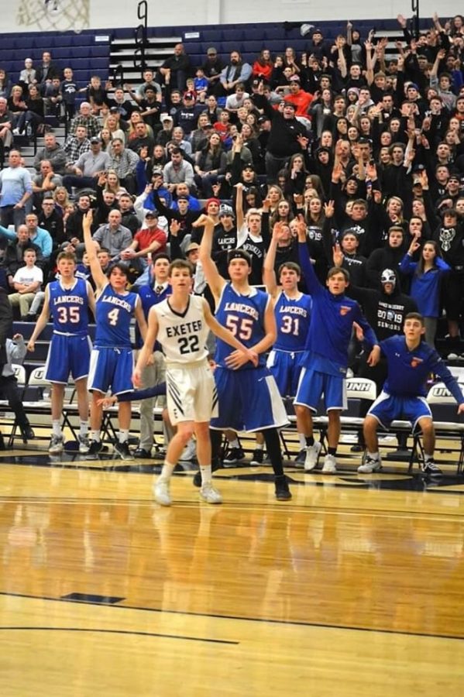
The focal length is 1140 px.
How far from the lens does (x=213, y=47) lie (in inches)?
950

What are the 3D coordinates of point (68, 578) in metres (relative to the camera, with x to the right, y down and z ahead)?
(-0.94, 1.33, 6.59)

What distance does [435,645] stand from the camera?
5363mm

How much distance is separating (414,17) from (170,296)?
15315 millimetres

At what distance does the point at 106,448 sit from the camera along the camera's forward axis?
1255cm

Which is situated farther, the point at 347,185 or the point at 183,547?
the point at 347,185

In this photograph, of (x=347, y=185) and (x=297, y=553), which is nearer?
(x=297, y=553)

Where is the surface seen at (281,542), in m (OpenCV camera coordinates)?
(0.34, 1.32, 7.73)

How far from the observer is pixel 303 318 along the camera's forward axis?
11688mm

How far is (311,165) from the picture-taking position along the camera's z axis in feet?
53.9

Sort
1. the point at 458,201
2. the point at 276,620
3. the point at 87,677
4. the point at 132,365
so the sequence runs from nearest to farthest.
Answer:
1. the point at 87,677
2. the point at 276,620
3. the point at 132,365
4. the point at 458,201

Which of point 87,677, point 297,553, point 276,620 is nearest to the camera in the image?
point 87,677

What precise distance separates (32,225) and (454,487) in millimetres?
8838

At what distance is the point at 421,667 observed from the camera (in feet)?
16.4

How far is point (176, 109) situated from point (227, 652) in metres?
17.6

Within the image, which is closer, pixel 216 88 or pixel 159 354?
pixel 159 354

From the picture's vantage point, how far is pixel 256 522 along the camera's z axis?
8438 millimetres

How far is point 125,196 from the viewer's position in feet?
55.5

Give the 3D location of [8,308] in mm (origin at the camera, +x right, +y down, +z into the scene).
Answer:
(-2392, -428, 12227)

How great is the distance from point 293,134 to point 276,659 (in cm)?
1302

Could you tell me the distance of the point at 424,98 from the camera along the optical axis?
18.4 m

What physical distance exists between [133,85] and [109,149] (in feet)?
22.2

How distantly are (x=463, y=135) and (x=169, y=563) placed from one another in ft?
37.3
